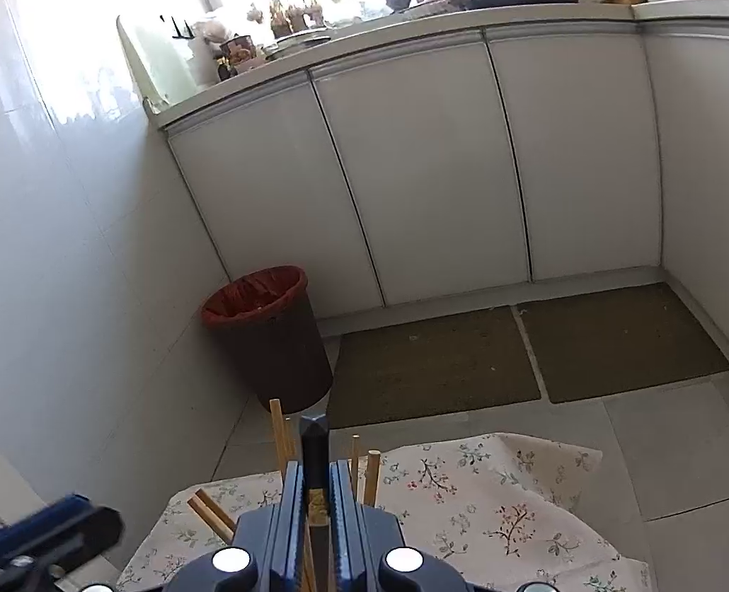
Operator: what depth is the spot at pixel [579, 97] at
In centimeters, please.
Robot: 85.8cm
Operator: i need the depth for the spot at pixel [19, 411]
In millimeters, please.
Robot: 470mm
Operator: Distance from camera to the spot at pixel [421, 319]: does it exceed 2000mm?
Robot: no
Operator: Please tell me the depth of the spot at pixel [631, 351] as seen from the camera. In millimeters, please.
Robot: 898mm
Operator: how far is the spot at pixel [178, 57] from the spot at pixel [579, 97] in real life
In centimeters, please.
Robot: 109.0cm
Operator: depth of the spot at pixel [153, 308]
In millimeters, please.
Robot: 846mm
